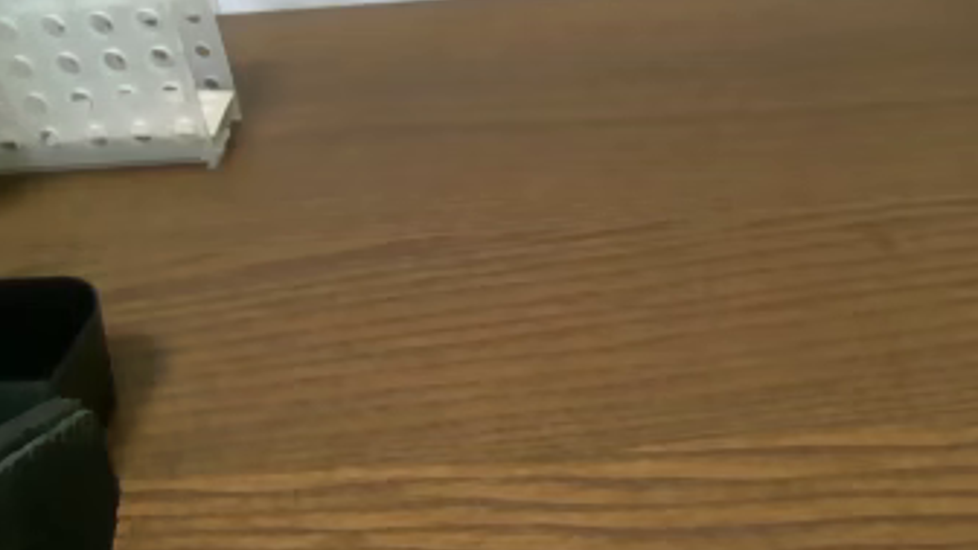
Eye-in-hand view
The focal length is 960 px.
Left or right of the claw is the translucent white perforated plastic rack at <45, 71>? Left.
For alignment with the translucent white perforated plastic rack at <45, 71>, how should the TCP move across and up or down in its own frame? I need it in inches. 10.0 inches left, 3.8 inches down.
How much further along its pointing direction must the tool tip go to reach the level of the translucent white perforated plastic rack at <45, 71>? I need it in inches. 13.3 inches.
